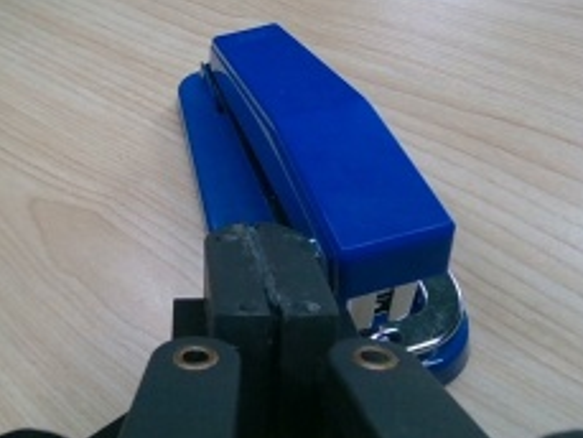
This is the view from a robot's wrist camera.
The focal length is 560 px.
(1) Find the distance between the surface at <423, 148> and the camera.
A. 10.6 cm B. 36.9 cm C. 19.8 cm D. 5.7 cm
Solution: C.
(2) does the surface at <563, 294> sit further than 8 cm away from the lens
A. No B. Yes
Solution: B.
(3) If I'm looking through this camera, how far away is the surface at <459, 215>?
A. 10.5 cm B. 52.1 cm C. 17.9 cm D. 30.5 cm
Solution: C.
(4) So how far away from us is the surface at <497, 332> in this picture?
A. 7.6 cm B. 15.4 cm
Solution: B.
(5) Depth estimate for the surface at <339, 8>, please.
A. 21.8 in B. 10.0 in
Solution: B.
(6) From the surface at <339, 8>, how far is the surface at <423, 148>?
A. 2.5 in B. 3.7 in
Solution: B.
